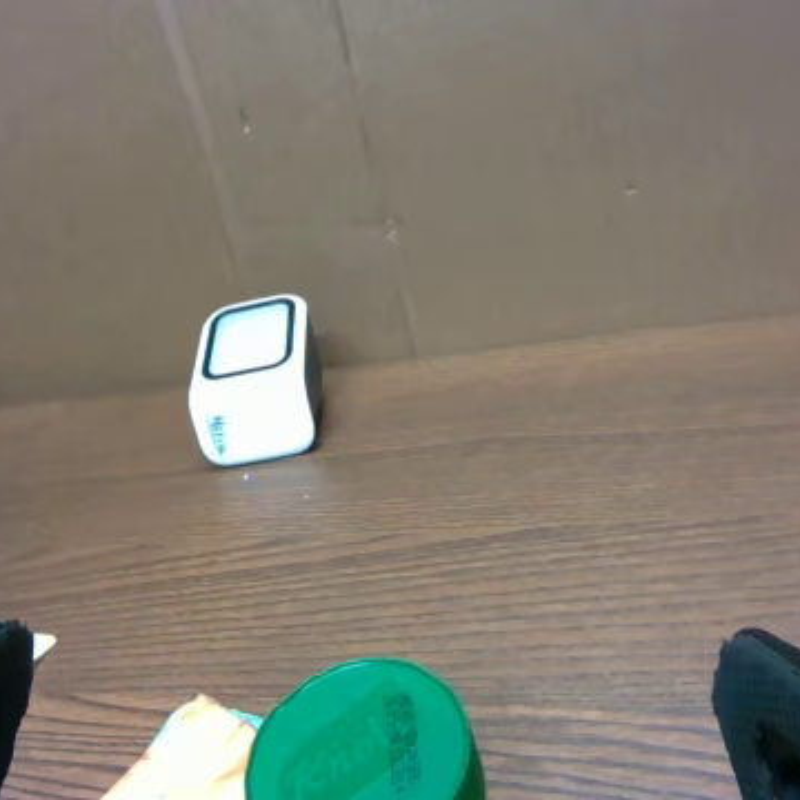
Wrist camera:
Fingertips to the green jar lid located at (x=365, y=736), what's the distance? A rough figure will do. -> 13 centimeters.
